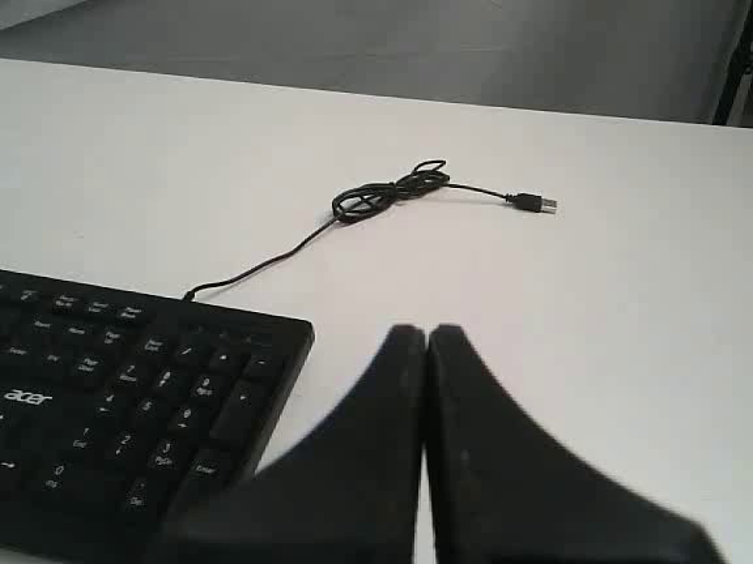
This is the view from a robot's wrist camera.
**what's the side-to-side gap from the fingers to the keyboard at 118,381
Round it.**
Left by 5in

**how much further does the gripper need to advance to be level with the keyboard at 118,381
Round it.**
6in

